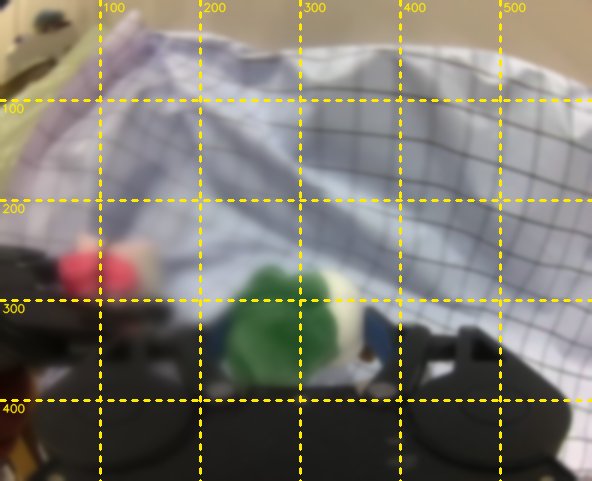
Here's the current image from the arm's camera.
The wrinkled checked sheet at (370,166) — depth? 8.3 inches
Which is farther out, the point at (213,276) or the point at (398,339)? The point at (213,276)
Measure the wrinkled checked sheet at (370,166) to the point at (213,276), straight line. 8.1 inches
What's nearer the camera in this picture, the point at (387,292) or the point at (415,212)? The point at (415,212)
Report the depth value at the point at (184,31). 9.5 inches
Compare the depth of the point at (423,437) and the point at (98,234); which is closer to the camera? The point at (423,437)
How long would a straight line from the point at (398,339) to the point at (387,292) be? 6.5 inches
